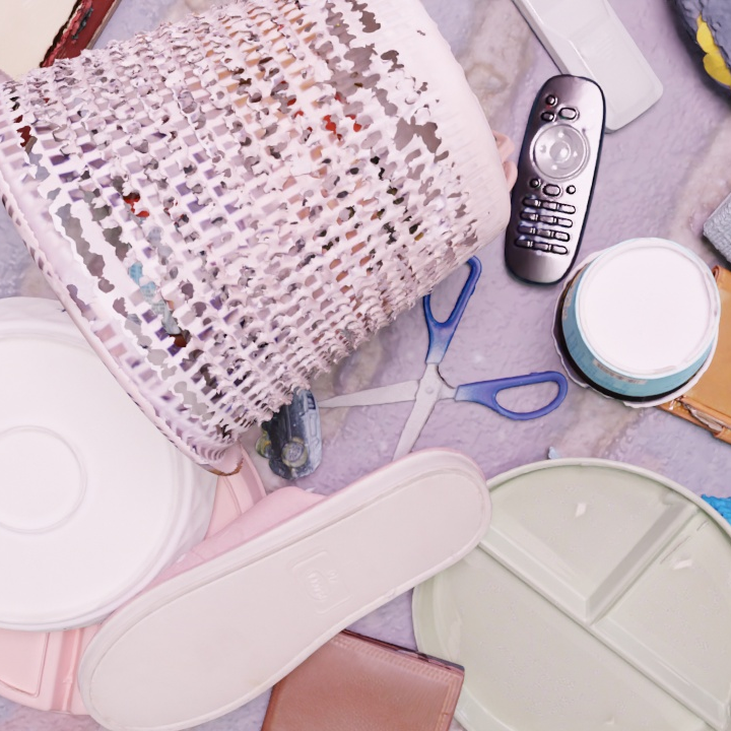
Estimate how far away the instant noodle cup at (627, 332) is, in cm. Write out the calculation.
Opposite edges: (636, 238), (636, 406)
True size across the view ≈ 10.2 cm
Size in pixels = 406 − 238 = 168 px
Focal length ≈ 930 px
Depth = focal length × true size ÷ size in pixels = 930 × 10.2 ÷ 168 = 56.5 cm
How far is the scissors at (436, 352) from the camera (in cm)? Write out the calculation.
Opposite edges: (318, 404), (482, 267)
True size across the view ≈ 14.3 cm
Size in pixels = √((482 − 318)² + (404 − 267)²) = 214 px
Depth = focal length × true size ÷ size in pixels = 930 × 14.3 ÷ 214 = 62.1 cm
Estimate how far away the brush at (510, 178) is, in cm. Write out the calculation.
Opposite edges: (498, 131), (407, 310)
True size across the view ≈ 12.7 cm
Size in pixels = √((498 − 407)² + (310 − 131)²) = 201 px
Depth = focal length × true size ÷ size in pixels = 930 × 12.7 ÷ 201 = 58.8 cm
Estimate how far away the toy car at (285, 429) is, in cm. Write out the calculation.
Opposite edges: (295, 390), (294, 480)
True size across the view ≈ 5.8 cm
Size in pixels = √((295 − 294)² + (480 − 390)²) = 90 px
Depth = focal length × true size ÷ size in pixels = 930 × 5.8 ÷ 90 = 59.9 cm
